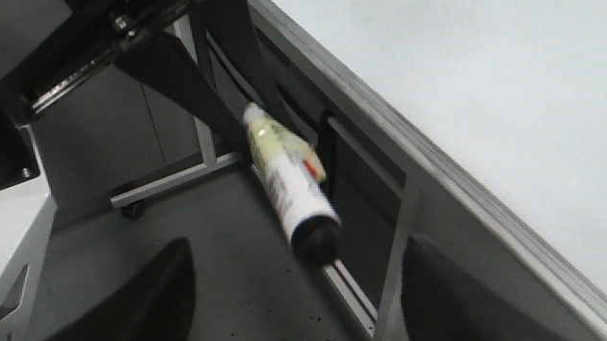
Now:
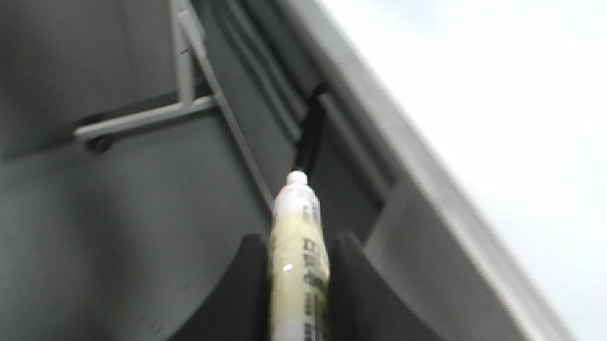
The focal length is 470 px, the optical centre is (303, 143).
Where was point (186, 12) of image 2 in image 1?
hidden
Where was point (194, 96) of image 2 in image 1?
[215, 156]
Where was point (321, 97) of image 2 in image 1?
[327, 121]
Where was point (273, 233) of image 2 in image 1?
moved
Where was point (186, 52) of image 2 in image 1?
hidden
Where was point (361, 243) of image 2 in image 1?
[385, 250]
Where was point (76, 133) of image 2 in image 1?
[111, 203]
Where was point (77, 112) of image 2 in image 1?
[111, 182]
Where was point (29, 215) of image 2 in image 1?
[74, 287]
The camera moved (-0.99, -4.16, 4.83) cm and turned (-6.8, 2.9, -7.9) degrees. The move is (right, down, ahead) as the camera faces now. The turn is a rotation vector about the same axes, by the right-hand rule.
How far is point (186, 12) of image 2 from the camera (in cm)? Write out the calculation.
Match in image 1: hidden, so can't triangulate
Depth by eye ≈ 104.8 cm
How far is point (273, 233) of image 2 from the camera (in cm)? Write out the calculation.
Match in image 1: it moved, so can't triangulate
Depth by eye ≈ 11.3 cm
